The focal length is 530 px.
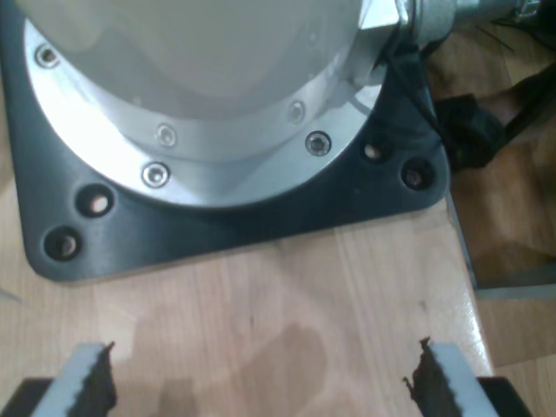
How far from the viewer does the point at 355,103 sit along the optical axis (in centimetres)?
17.7

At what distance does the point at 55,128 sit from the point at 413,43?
11.7 centimetres

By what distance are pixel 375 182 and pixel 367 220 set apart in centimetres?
1.3

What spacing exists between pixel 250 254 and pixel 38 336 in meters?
0.074

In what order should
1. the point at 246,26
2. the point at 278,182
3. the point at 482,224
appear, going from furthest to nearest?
the point at 482,224
the point at 278,182
the point at 246,26

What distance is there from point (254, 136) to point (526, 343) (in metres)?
0.881

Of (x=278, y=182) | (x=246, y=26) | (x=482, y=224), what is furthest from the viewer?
(x=482, y=224)

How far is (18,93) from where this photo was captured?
181mm

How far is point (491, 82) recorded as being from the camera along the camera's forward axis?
99.0 cm

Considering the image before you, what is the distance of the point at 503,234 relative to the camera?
927 millimetres

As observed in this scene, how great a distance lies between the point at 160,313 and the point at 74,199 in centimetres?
4.8

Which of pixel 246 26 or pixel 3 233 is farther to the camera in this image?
pixel 3 233

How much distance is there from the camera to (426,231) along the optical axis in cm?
18.7

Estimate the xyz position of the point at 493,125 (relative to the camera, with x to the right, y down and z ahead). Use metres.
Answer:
(0.074, -0.030, 0.186)

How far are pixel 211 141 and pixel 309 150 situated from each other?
35 millimetres

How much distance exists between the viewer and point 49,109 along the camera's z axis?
0.171 m

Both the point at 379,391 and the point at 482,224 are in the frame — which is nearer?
the point at 379,391

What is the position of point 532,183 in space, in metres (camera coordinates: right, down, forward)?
(0.446, -0.051, 0.942)

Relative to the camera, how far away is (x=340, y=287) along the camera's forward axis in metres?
0.183

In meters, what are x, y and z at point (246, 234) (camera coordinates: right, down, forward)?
(-0.011, 0.007, 0.179)

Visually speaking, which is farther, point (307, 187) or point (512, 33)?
point (512, 33)

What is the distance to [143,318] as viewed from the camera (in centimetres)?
17.7

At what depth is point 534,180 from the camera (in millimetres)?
944
